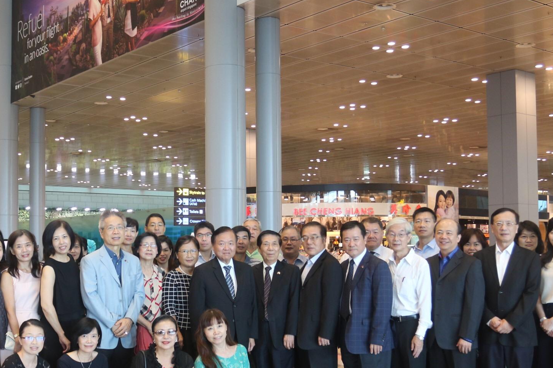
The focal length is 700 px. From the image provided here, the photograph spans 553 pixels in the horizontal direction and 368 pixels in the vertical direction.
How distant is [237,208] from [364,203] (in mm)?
13969

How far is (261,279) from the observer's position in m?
5.17

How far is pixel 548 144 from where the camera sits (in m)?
24.1

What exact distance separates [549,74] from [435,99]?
3.17m

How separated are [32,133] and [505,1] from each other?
37.0 ft

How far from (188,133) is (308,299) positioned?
17.1 m

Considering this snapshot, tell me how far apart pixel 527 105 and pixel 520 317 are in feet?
33.2

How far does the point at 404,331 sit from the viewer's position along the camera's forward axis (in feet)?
16.0

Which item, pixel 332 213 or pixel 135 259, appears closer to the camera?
pixel 135 259

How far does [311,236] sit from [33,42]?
11.5m

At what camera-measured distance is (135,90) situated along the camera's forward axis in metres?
15.1

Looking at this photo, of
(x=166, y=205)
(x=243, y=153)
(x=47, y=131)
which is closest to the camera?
(x=243, y=153)

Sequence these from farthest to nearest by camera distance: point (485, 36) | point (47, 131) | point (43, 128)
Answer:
point (47, 131), point (43, 128), point (485, 36)

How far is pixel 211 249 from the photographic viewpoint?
5.60 m

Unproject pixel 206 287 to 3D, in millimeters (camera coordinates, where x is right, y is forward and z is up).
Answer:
(-478, 4737, -707)

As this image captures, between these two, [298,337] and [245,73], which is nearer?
[298,337]

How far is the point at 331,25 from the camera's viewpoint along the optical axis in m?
10.8

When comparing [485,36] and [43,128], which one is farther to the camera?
[43,128]

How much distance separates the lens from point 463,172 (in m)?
34.0

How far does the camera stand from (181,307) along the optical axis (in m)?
4.98

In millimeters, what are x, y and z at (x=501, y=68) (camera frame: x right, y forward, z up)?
(4257, 13793, 2184)

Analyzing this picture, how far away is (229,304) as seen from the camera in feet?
15.7

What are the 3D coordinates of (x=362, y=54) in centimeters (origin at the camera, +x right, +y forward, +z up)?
(152, 1275, 230)
